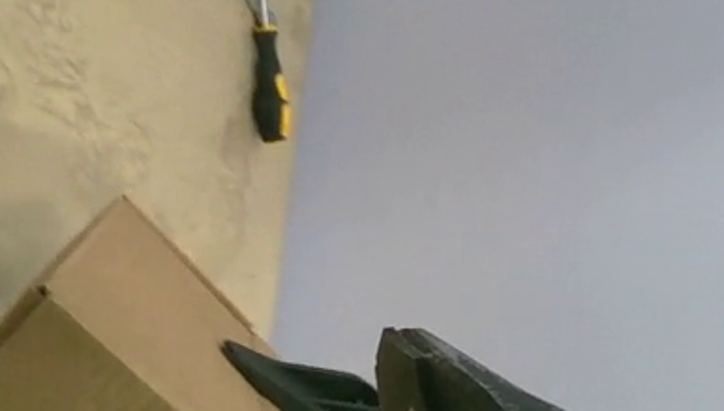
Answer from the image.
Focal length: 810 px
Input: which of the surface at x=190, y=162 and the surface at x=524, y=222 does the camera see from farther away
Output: It's the surface at x=524, y=222.
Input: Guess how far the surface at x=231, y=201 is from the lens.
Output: Its depth is about 26.6 inches.
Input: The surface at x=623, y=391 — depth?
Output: The camera is 30.5 inches from the surface at x=623, y=391.
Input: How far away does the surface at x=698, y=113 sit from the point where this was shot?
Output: 31.8 inches or so.
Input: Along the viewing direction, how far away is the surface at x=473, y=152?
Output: About 33.2 inches.
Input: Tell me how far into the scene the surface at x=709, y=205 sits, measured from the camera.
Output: Approximately 31.1 inches.
